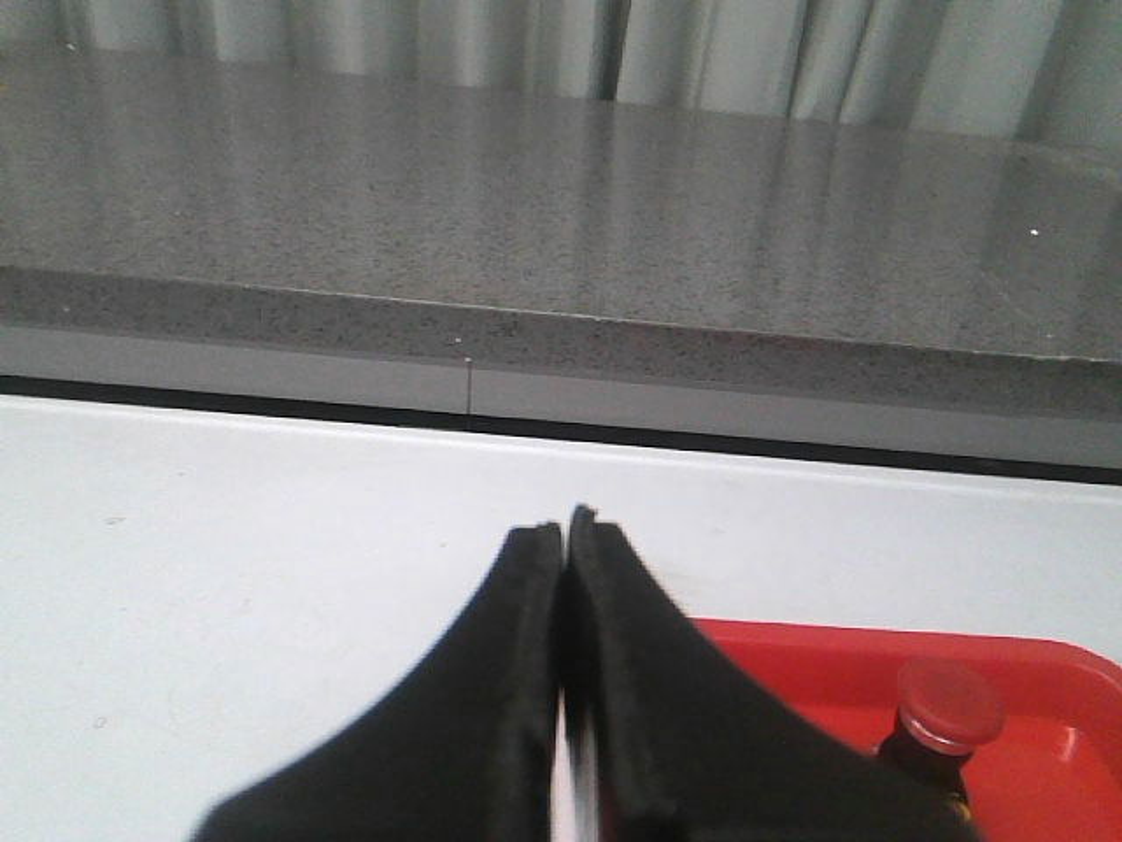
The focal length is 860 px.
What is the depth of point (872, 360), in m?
0.557
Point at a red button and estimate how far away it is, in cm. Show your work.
Position in the image: (952, 711)
Endpoints: (900, 706), (1001, 706)
Span in pixels = 1001 - 900 = 101 px
Physical span ≈ 3.6 cm
Distance = focal length × physical span / span in pixels = 860 × 3.6 / 101 = 30.7 cm
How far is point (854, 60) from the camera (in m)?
1.138
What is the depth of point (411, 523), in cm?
50.3
